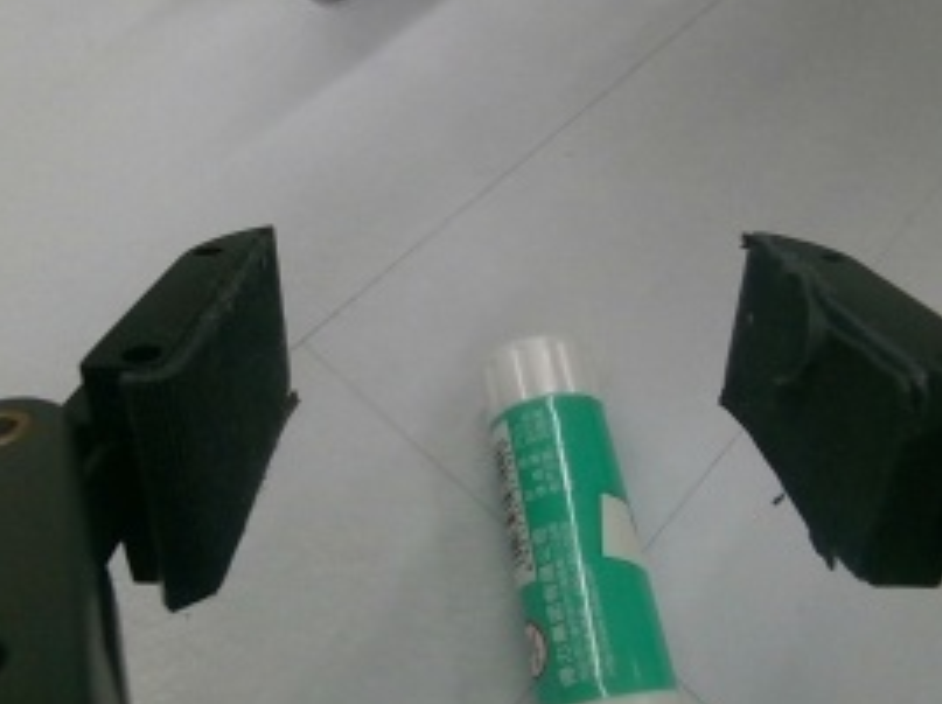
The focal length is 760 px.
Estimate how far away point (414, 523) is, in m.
0.166
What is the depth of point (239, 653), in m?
0.152
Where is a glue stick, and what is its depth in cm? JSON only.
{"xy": [583, 569], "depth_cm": 13.6}
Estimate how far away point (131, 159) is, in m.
0.217
